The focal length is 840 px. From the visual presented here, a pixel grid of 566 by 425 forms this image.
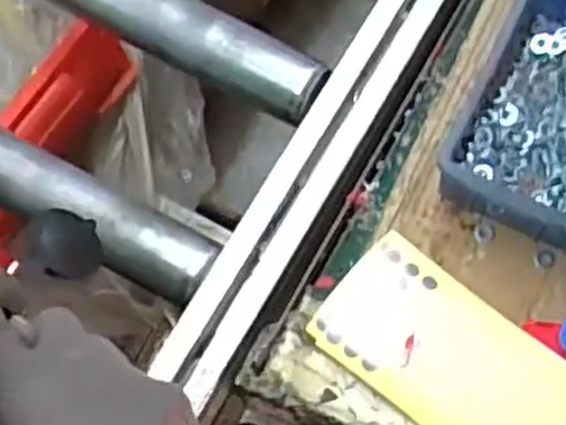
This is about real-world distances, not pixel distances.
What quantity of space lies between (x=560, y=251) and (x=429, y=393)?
116mm

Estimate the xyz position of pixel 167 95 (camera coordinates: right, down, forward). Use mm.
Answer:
(-118, -119, 897)

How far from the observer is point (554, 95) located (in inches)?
19.83

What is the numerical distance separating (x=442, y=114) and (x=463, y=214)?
2.69 inches

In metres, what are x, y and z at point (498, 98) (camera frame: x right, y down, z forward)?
(0.128, -0.068, 0.498)

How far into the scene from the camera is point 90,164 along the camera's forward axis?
2.706ft

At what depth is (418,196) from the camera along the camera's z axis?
0.51 meters

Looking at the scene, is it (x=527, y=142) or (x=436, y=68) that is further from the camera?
(x=436, y=68)

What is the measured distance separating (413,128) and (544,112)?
8.0 cm

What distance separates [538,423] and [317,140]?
8.90 inches

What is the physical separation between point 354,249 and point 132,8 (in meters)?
0.25

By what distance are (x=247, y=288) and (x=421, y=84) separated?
0.17m

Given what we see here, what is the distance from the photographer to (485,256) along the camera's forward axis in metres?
0.50

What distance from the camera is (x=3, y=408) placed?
0.35m

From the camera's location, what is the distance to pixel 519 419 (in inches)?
17.74

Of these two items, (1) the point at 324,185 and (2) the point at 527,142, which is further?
(1) the point at 324,185

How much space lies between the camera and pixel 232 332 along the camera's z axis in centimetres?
51.3

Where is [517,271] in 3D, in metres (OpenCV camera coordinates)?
(0.140, 0.035, 0.493)

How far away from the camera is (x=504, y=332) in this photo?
466mm

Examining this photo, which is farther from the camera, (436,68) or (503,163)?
(436,68)

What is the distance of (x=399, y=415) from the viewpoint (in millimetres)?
465
